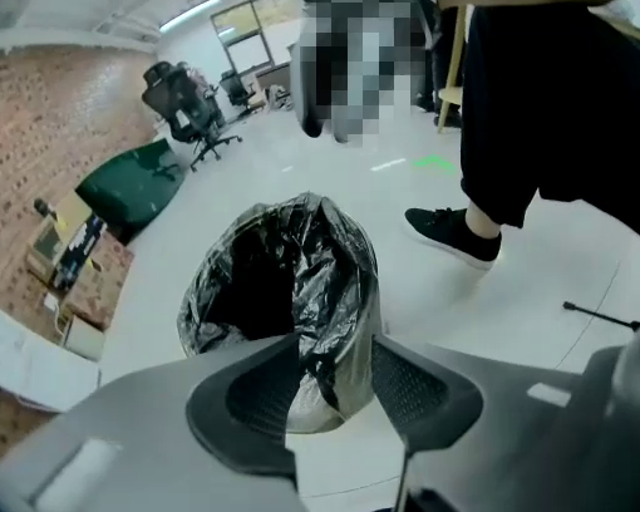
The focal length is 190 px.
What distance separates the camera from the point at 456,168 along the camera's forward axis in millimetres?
641

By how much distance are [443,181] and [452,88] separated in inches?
19.31

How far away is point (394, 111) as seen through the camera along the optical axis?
1.240 m

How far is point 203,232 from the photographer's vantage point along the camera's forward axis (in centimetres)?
95.4

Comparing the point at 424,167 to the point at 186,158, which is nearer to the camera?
the point at 424,167

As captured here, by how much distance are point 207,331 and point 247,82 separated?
5.427 metres

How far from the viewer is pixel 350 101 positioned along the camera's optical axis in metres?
0.117

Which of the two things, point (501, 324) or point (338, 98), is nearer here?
point (338, 98)

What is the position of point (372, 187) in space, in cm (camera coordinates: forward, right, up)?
(72.3, 21.1, 27.9)

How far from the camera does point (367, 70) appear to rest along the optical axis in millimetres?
98

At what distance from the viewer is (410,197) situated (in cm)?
62.4

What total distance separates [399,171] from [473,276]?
0.545m

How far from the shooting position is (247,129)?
239.0 cm

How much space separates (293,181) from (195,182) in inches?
53.08

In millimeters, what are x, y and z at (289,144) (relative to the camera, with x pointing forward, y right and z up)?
(1350, -252, 874)

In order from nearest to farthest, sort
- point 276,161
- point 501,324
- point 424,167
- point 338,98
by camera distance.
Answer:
point 338,98 → point 501,324 → point 424,167 → point 276,161

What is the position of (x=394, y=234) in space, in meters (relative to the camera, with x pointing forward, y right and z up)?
(0.558, 0.232, 0.068)

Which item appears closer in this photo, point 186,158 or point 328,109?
point 328,109

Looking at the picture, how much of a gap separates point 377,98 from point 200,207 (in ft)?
4.626

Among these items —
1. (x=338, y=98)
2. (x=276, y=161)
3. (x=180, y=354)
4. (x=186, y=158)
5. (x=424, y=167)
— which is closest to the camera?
(x=338, y=98)

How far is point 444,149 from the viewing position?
74.3 centimetres

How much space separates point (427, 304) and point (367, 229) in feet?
0.992

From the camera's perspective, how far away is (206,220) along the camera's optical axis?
1029 millimetres
